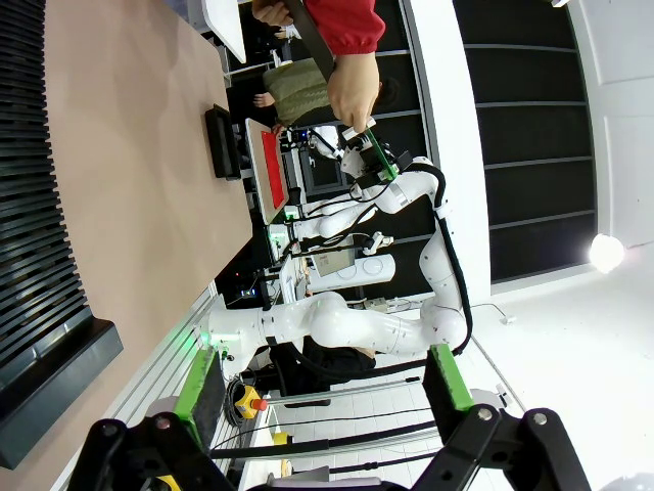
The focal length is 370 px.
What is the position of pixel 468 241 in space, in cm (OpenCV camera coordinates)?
(193.7, -12.5, 480.6)

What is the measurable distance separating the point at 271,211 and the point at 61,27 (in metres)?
1.895

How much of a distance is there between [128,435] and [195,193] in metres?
0.659

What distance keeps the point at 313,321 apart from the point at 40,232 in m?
0.777

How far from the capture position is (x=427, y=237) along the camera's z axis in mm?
5092

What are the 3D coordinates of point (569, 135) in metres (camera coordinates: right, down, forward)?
(3.679, -1.747, 4.570)

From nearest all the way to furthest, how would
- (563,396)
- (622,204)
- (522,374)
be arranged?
1. (563,396)
2. (522,374)
3. (622,204)

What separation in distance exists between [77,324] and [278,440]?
3.856 ft

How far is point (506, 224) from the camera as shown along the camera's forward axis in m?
4.942

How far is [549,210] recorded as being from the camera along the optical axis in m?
4.891

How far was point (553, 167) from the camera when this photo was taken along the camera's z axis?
185.33 inches

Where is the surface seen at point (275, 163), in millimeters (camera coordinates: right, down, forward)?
(-354, -608, 2502)

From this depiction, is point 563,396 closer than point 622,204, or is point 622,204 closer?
point 563,396

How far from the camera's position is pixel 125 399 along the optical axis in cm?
54.8

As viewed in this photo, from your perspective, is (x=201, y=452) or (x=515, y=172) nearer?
(x=201, y=452)

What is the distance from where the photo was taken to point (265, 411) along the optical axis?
3.931 ft

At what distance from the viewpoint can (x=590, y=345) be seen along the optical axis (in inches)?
135.04

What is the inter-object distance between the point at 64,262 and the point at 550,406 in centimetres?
376.7

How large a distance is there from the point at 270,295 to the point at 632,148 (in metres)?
5.132

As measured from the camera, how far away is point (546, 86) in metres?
4.372

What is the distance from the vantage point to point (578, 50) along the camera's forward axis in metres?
4.157

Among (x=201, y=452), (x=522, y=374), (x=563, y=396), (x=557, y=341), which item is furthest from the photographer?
(x=557, y=341)

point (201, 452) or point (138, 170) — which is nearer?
point (201, 452)
